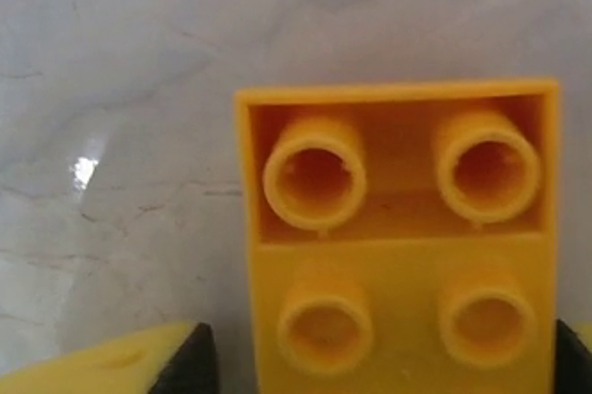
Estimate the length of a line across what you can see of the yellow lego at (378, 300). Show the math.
Real size ≈ 3.1 cm
Endpoints: (252, 300), (553, 300)
Size in pixels = 553 - 252 = 301 px
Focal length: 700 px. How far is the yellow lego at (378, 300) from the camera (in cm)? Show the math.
Depth = focal length * real size / size in pixels = 700 * 3.1 / 301 = 7.2 cm
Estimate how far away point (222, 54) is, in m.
0.084
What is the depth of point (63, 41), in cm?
8.3
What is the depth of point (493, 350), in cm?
7.1
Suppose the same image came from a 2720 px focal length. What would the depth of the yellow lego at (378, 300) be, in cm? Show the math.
Depth = focal length * real size / size in pixels = 2720 * 3.1 / 301 = 28.0 cm
